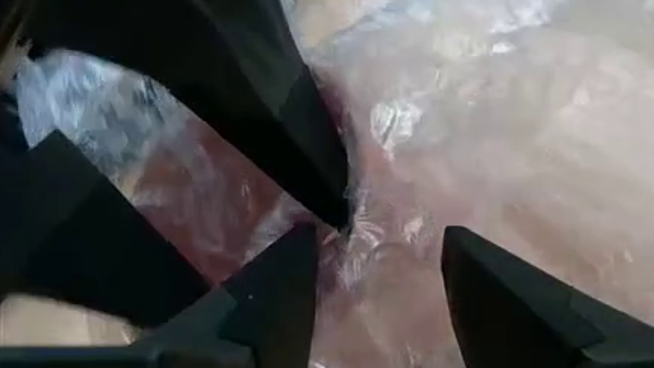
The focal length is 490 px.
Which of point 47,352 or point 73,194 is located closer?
point 47,352

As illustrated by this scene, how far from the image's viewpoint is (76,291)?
139 mm

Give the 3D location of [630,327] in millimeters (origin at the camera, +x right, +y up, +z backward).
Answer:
(39, -18, -62)

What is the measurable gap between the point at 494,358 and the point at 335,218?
0.203 ft

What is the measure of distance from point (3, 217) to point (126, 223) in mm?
31

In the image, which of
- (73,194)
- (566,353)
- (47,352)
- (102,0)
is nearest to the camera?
(47,352)

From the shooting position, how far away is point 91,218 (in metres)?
0.14

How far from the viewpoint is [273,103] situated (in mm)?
111

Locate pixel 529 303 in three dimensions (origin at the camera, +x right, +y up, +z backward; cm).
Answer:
(2.9, -1.7, -6.9)

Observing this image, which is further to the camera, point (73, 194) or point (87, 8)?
point (73, 194)

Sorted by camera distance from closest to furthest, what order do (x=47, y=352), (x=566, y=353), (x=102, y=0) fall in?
(x=47, y=352) < (x=566, y=353) < (x=102, y=0)

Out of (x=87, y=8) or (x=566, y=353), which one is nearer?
(x=566, y=353)

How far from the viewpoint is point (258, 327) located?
0.06m

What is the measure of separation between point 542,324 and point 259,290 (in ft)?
0.13

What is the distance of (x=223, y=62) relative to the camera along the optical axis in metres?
0.10

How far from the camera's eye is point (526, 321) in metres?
0.07

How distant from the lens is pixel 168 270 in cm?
15.5

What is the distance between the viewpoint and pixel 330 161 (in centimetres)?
12.9

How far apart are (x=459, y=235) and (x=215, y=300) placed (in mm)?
52

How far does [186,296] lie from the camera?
6.12 inches

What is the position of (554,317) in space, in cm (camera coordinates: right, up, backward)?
(3.0, -1.8, -6.5)
